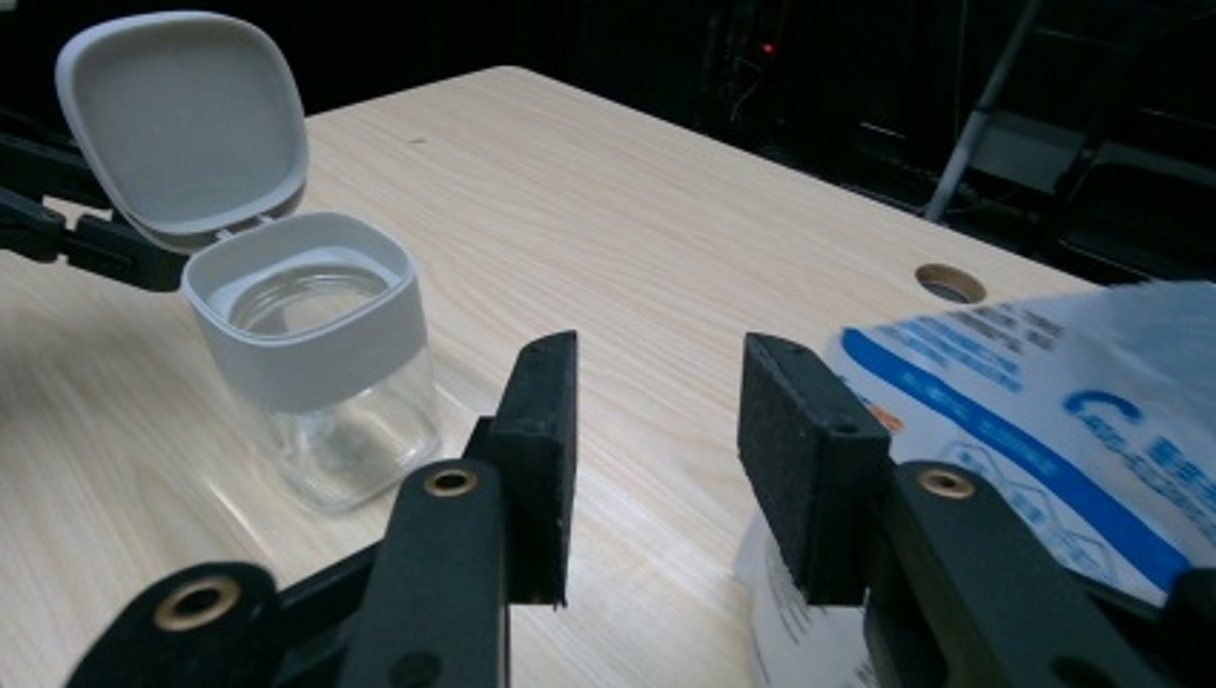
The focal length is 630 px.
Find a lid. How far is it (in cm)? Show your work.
Pixel: (179, 98)
Edges: (89, 160), (291, 78)
Span in pixels = √((291 − 89)² + (160 − 78)²) = 218 px
Physical span ≈ 7.5 cm
Depth = focal length × physical span / span in pixels = 630 × 7.5 / 218 = 21.7 cm
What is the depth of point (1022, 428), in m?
0.128
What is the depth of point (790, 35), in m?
1.838
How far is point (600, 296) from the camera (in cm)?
40.5
